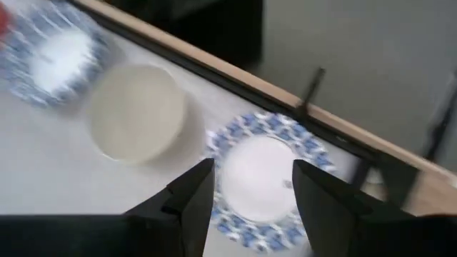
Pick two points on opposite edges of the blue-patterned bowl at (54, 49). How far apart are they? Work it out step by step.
Real size: about 18.2 cm
Edge pixels: (7, 34), (98, 75)
Size in pixels = sqrt((98 - 7)^2 + (75 - 34)^2) = 100 px
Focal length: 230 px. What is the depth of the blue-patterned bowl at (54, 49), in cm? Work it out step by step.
Distance = focal length * real size / size in pixels = 230 * 18.2 / 100 = 41.9 cm
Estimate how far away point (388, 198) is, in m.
0.32
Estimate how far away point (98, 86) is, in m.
0.35
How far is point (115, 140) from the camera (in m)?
0.36
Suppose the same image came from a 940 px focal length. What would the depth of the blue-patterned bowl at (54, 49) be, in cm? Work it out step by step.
Distance = focal length * real size / size in pixels = 940 * 18.2 / 100 = 171.1 cm
